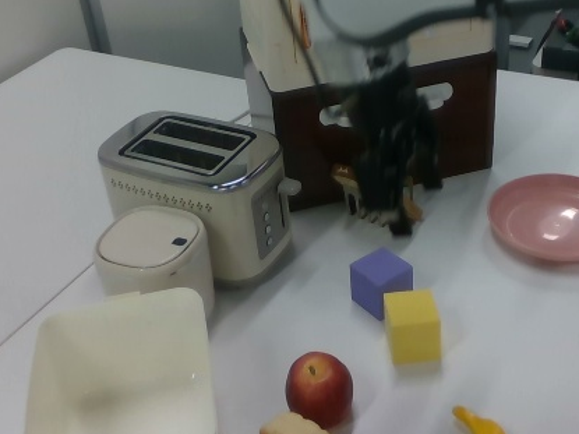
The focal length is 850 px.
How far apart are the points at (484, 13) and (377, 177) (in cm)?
23.0
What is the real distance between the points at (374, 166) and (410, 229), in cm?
8.9
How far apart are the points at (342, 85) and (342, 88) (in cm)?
0.9
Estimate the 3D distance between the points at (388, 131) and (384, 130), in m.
0.006
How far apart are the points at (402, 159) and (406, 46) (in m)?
0.111
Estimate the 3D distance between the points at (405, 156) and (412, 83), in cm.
7.4
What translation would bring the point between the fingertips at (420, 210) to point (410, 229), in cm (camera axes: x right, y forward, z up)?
-1.6, -4.3, -1.7
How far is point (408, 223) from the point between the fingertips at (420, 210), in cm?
5.1
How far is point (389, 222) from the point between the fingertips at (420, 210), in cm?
6.1
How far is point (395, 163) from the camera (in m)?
0.846
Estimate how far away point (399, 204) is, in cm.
83.8
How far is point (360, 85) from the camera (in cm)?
83.2
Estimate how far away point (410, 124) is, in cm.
86.5
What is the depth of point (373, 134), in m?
0.829
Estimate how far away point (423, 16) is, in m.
0.648
